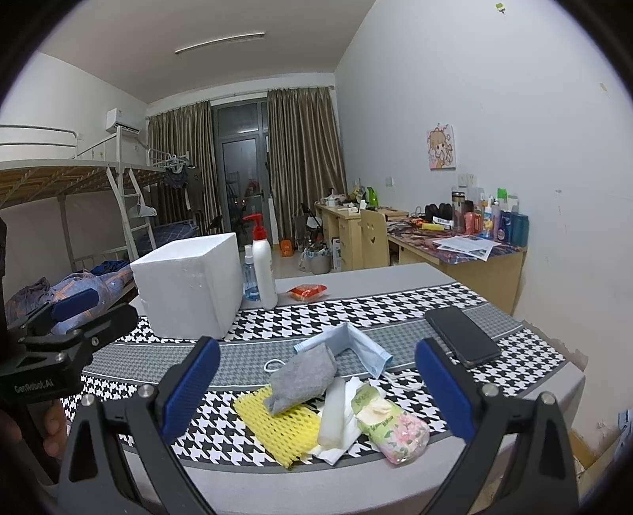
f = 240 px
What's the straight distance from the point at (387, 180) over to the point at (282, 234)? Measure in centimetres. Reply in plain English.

Straight-line distance, the point at (387, 180) to the point at (282, 234): 208.9 cm.

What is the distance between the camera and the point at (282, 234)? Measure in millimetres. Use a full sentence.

The point at (282, 234) lies at roughly 3911 mm from the camera.

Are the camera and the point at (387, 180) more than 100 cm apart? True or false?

true

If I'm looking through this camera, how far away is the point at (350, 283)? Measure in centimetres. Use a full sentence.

From where the picture was taken, the point at (350, 283) is about 61.3 cm away.

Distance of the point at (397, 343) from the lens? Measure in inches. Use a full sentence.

The point at (397, 343) sits 14.2 in from the camera.

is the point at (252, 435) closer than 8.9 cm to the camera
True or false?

false

